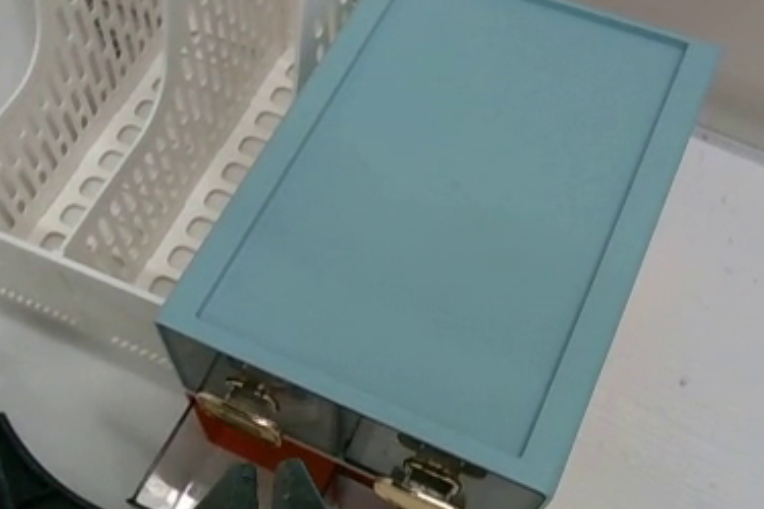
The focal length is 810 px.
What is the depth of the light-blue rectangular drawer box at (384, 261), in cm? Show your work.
Physical size ~ 15.9 cm
Edges: (231, 203), (610, 347)
Apparent size = sqrt((610 - 231)**2 + (347 - 203)**2) = 405 px
Distance = focal length * physical size / apparent size = 810 * 15.9 / 405 = 31.8 cm
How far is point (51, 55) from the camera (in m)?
0.458
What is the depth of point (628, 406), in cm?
44.4
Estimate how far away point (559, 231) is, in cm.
32.1
